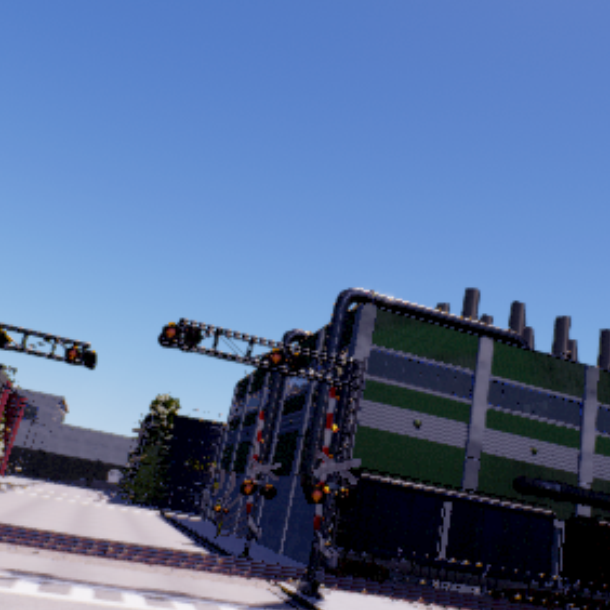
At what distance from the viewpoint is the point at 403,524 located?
33.5m

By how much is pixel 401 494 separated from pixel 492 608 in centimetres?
674

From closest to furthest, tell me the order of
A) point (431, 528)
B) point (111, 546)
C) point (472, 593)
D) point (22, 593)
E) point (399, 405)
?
1. point (22, 593)
2. point (111, 546)
3. point (431, 528)
4. point (472, 593)
5. point (399, 405)

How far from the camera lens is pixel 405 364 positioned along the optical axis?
135ft

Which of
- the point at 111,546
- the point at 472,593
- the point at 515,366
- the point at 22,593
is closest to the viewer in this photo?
the point at 22,593

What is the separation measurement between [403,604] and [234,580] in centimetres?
681

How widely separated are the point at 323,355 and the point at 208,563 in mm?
9912

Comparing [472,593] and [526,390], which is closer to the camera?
[472,593]

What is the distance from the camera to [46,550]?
26.2 m

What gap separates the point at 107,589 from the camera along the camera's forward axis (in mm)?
20896

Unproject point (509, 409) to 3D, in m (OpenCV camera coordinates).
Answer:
(12.87, 6.69, 42.17)

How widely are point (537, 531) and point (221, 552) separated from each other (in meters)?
17.5

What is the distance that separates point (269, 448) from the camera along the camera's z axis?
52238 millimetres

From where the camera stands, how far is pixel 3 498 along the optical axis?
5640cm

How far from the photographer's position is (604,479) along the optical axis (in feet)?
141

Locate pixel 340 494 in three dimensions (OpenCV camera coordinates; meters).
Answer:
(1.47, 7.22, 26.15)

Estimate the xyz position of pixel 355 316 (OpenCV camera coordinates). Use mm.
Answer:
(3250, 879, 41458)

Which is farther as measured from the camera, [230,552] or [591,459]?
[591,459]

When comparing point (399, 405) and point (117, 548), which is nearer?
point (117, 548)

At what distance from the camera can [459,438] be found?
134 feet

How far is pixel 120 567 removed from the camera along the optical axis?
25.7 m

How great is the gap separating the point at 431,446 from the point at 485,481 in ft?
13.2

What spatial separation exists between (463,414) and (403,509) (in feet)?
31.6
